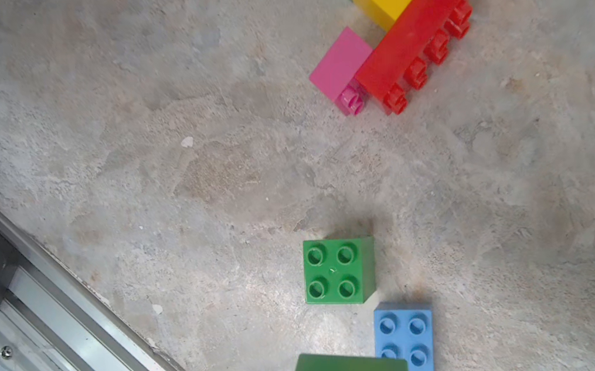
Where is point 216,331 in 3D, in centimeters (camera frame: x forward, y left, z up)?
(26.6, 5.4, -9.3)

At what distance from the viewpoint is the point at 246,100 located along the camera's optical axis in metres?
0.270

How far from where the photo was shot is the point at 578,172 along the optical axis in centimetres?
19.4

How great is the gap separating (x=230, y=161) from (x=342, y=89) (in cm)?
9.4

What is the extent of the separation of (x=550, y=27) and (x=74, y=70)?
32.0 centimetres

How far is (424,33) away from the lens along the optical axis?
20.0 centimetres

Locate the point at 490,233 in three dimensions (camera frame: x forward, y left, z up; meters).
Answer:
(0.207, -0.108, -0.025)

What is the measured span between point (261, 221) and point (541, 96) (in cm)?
17.7

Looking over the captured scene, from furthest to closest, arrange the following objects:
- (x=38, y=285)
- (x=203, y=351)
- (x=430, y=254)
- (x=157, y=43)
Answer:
1. (x=38, y=285)
2. (x=157, y=43)
3. (x=203, y=351)
4. (x=430, y=254)

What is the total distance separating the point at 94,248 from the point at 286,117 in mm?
172

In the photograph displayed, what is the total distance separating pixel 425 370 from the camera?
19.8cm

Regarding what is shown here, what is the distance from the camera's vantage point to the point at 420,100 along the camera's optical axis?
0.748 ft

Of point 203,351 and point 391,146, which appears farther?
point 203,351

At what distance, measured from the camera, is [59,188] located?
1.060 ft

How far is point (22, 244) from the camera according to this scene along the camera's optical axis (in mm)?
332

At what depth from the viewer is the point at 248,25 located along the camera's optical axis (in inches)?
10.77

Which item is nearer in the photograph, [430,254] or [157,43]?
[430,254]
